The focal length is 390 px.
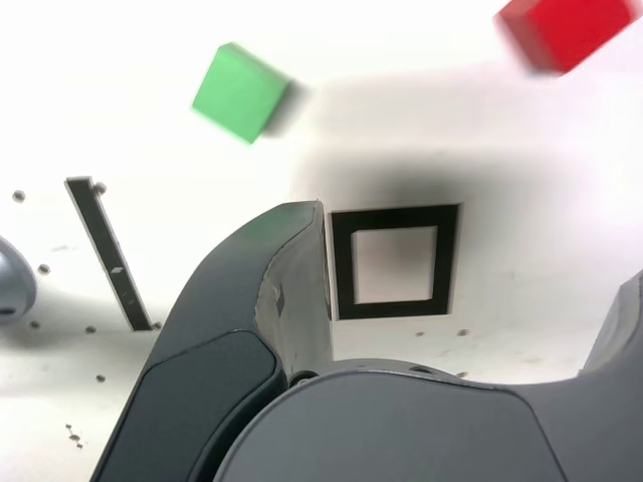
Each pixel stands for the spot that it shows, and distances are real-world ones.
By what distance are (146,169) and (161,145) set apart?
23 millimetres

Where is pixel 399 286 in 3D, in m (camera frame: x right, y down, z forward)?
(0.067, 0.038, 0.326)

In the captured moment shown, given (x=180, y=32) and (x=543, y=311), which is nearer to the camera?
(x=180, y=32)

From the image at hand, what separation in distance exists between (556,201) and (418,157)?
109mm

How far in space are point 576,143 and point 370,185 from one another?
0.14m

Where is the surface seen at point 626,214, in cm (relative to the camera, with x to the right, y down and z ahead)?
(22.8, -2.0, 28.7)

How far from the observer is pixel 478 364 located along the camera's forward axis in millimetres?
370

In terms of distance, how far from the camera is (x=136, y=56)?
24.1cm

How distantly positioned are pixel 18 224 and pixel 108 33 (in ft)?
0.56

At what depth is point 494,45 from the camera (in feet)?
0.77

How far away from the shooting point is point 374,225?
0.30 m

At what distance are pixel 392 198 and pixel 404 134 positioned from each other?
0.155ft

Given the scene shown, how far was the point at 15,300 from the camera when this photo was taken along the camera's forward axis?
32.6 cm

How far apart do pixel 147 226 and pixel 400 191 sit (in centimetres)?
19.4

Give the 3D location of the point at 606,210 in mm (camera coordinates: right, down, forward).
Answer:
(212, -23, 286)

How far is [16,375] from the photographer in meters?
0.39

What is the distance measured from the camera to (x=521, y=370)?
37.2cm

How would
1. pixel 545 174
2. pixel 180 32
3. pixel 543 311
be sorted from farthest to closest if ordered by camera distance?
pixel 543 311 → pixel 545 174 → pixel 180 32

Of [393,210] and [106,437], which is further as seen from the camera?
[106,437]

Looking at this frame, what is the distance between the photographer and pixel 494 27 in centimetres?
22.9

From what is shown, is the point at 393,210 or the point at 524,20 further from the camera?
the point at 393,210

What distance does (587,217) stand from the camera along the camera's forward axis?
0.29 meters

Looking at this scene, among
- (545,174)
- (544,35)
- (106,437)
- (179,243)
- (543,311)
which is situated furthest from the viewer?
(106,437)
